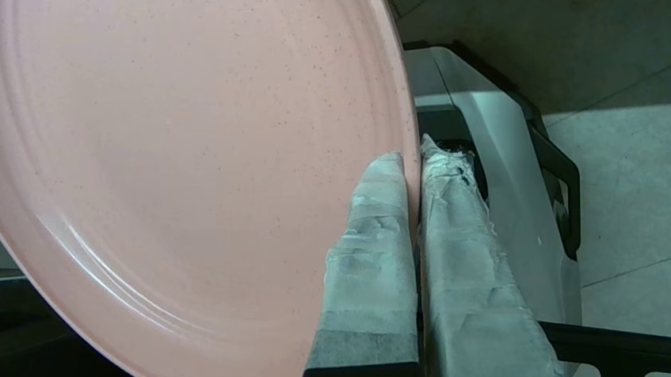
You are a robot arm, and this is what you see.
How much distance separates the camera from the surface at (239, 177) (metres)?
Approximately 0.190 m.
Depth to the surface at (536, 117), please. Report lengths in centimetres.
Approximately 80.2 cm.
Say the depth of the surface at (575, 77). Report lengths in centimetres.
Approximately 91.6 cm.
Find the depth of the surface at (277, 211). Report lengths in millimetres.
Approximately 186 mm.
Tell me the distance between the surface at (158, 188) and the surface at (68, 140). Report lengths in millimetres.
Approximately 46 mm.
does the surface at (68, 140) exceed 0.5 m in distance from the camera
No.
